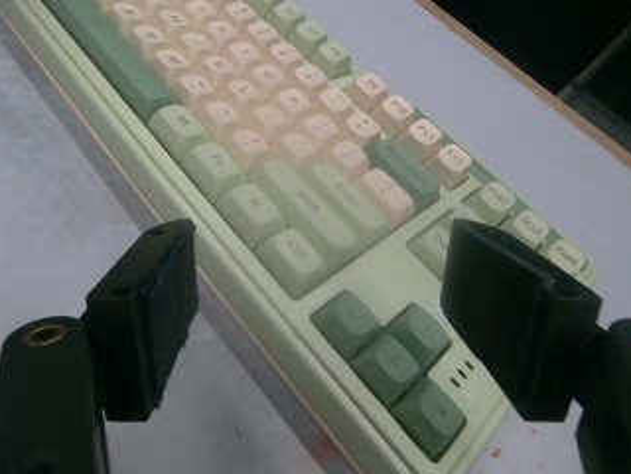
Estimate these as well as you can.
> Measure how far point <588, 87> and point <58, 208> are from each other. Give it in inches. Round it.
Around 66 inches, point to point.
> What's the depth of point <249, 285> in this frame (inches)? Round it.
6 inches.
> So how far away from us is point <588, 87> in this picture (inches)? Round it.
Maybe 57 inches.
> What's the distance from my viewpoint to point <154, 443> (inches)? Round it.
It's roughly 5 inches from the lens.
> Looking at this photo, is point <448, 87> or point <531, 34> farther from where the picture was taken?
Point <531, 34> is deeper.
> Where along the depth axis is point <448, 386>, counting from the camera (inches)? Round it.
6 inches.
> How far off is point <58, 208> from whoever took this picture (inches)? Round it.
Point <58, 208> sits about 6 inches away.
